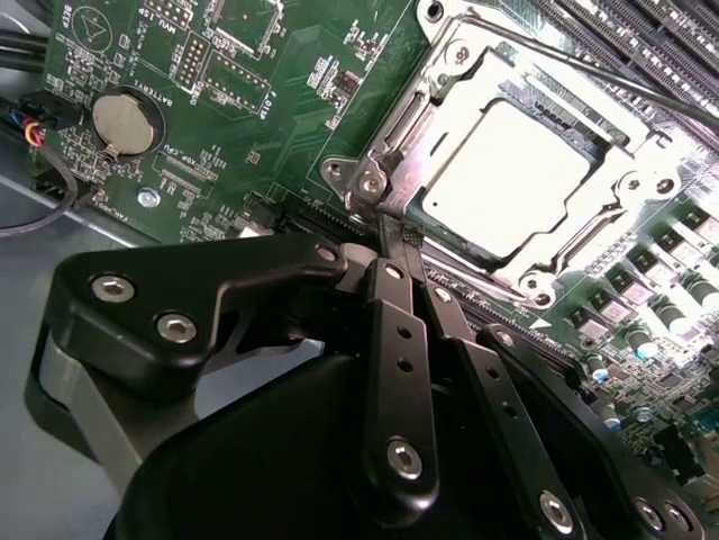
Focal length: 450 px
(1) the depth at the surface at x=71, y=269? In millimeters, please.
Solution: 72 millimeters
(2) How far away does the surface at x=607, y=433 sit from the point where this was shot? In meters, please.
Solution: 0.092 meters
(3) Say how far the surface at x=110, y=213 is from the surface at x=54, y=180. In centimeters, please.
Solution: 2.1 centimeters
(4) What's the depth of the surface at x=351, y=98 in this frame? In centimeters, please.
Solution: 13.9 centimeters
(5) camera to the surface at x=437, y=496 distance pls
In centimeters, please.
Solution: 6.2 centimeters
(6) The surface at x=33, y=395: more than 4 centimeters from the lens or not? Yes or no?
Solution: yes
